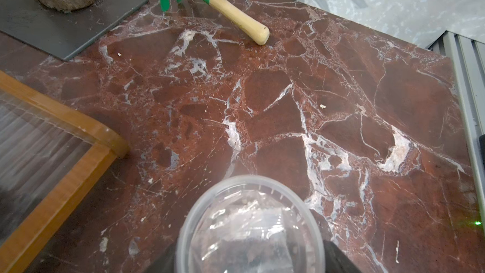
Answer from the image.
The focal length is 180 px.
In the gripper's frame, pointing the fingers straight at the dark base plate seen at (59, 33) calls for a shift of 22.8 cm to the left and 10.2 cm up.
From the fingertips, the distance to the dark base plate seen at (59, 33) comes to 31.4 cm.
